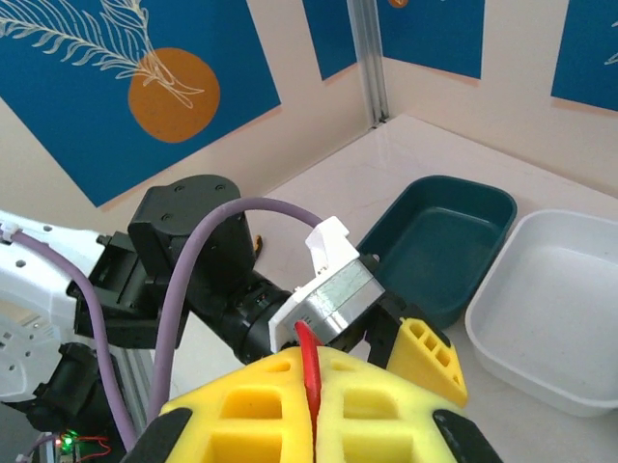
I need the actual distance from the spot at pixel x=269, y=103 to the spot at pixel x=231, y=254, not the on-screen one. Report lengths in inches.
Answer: Estimated: 24.0 inches.
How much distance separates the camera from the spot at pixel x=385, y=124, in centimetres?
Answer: 86.8 centimetres.
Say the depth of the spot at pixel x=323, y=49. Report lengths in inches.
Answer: 30.9 inches.
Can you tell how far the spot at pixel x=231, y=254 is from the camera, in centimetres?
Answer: 23.2 centimetres or so.
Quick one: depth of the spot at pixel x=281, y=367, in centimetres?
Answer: Its depth is about 8.1 centimetres.
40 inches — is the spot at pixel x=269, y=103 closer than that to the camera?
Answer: yes
